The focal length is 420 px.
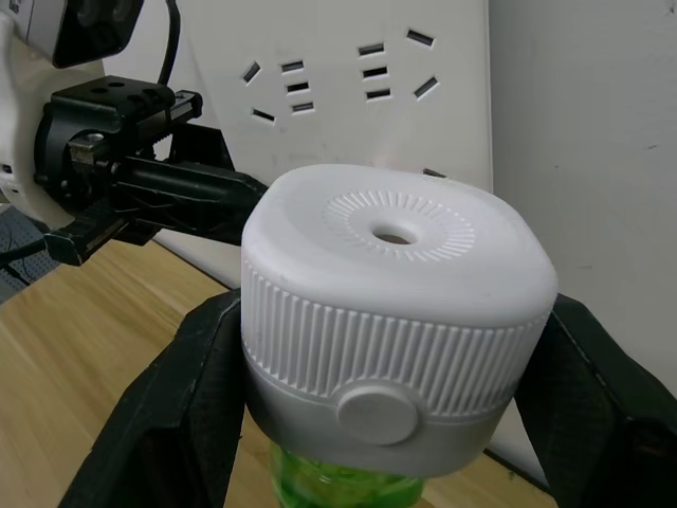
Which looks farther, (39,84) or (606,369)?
(39,84)

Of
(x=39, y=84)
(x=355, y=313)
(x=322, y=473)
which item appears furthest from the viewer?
(x=39, y=84)

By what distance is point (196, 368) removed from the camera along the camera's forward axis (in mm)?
65

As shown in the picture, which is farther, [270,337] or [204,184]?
[204,184]

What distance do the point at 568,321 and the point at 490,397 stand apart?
2.1 cm

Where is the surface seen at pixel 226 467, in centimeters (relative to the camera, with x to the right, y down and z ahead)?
(-2.1, 3.8, 7.2)

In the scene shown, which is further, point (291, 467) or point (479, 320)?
point (291, 467)

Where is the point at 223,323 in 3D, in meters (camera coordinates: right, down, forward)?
(-0.022, 0.013, 0.076)

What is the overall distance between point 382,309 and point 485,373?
2.1 centimetres

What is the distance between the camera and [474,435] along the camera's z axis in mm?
72

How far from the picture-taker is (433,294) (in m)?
0.06

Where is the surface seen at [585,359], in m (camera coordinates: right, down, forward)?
(0.039, 0.017, 0.066)

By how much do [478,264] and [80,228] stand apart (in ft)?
0.42

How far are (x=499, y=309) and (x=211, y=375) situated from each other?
0.155 feet

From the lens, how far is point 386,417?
0.07 meters

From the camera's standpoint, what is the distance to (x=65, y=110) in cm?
13.9

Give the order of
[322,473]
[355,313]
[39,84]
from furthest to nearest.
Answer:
[39,84] > [322,473] > [355,313]

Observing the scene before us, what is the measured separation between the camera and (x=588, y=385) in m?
0.07

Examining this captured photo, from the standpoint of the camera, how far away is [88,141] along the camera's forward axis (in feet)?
0.45

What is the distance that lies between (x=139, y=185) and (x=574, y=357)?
13.8 centimetres

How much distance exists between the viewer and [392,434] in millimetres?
69

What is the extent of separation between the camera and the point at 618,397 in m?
0.06
